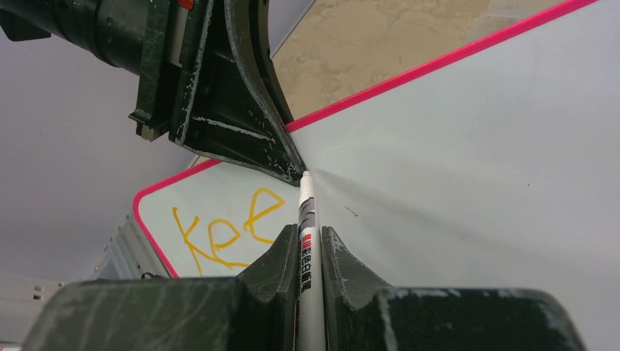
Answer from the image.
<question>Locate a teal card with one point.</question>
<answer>not visible</answer>
